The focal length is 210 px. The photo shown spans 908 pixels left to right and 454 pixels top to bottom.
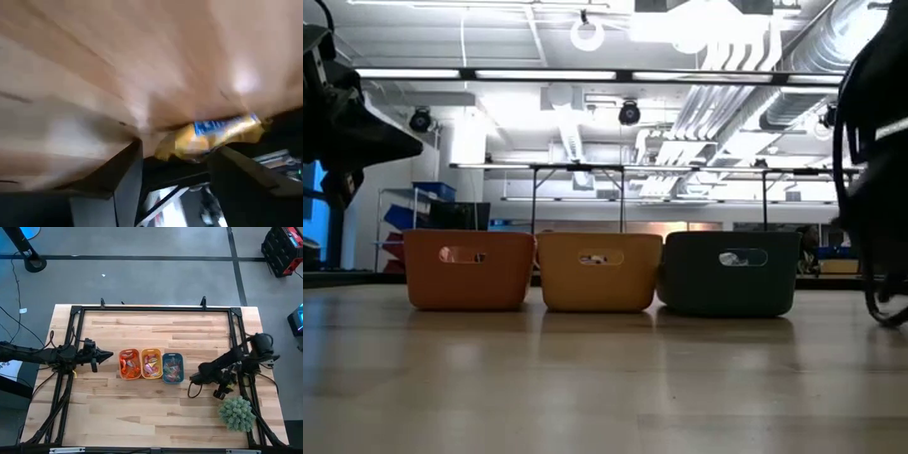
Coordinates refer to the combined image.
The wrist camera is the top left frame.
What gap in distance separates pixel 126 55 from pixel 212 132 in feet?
0.21

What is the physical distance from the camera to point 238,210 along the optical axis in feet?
0.24

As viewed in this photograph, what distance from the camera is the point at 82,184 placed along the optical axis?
6.3 cm

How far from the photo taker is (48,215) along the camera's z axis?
3.7 centimetres

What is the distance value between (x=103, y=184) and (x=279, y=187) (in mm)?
52

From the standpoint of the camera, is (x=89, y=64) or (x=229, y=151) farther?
(x=229, y=151)

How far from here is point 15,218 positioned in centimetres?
3.7

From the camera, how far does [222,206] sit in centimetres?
8.7

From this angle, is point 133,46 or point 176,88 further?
point 176,88

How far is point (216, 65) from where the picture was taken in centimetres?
6.3

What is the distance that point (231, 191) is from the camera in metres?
0.08

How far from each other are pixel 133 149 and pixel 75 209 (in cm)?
5.6

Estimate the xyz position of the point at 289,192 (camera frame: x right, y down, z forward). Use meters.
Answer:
(0.038, 0.022, 0.055)

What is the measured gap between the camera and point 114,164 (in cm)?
7.8

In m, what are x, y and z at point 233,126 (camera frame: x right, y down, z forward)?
(0.041, 0.006, 0.099)
